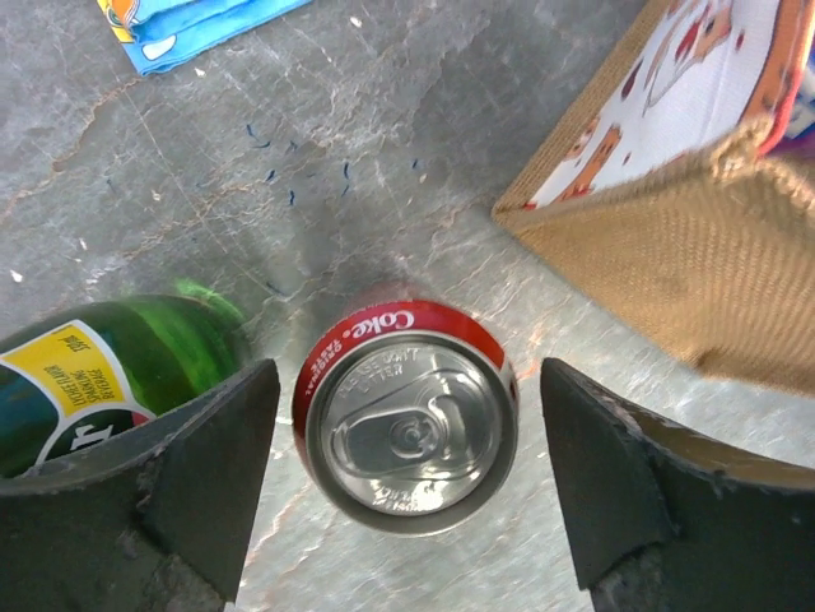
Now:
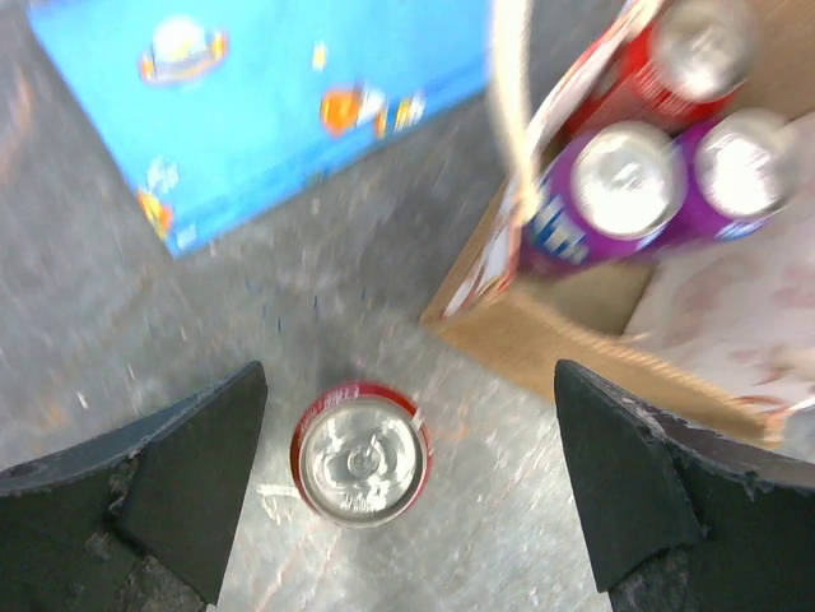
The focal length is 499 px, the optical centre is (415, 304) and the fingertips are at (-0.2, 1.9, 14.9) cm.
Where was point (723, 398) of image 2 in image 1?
out of view
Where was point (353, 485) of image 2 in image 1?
[395, 473]
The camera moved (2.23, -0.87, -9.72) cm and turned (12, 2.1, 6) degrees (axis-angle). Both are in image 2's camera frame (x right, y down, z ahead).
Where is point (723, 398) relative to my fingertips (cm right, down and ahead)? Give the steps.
Same point in image 1: out of view, so can't triangulate
Depth ≈ 19.7 cm
Right of the camera = (x - centre x) · depth / focal length = (723 - 415) · 19.7 / 499 = 12.2 cm
Down from the camera = (y - centre y) · depth / focal length = (398 - 304) · 19.7 / 499 = 3.7 cm
From the fingertips = (right, down, depth) - fingertips = (12.2, 3.7, 19.7) - (-0.2, 1.9, 14.9) = (12.4, 1.8, 4.8) cm
Between the fingers? no
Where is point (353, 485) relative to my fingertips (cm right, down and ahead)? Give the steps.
Same point in image 1: (395, 473)
Lens distortion: small
With the camera's turn undone = (395, 473) rotated by (-12, -2.1, -6) degrees = (399, 603)
Parallax in y = 603 - 485 = 118 px
Pixels from centre = 603 - 304 = 299 px
Depth = (focal length · move down - pixels from centre · move ahead) / parallax = (499 · (-0.87) - 299 · (-9.72)) / 118 = (-434.13 - (-2906.28)) / 118 = 2472.15 / 118 = 21.0 cm
Right of the camera = (x - centre x) · depth / focal length = (353 - 415) · 21.0 / 499 = -2.6 cm
Down from the camera = (y - centre y) · depth / focal length = (485 - 304) · 21.0 / 499 = 7.6 cm
From the fingertips = (right, down, depth) - fingertips = (-2.6, 7.6, 21.0) - (-0.2, 1.9, 14.9) = (-2.4, 5.7, 6.1) cm
Between the fingers? no
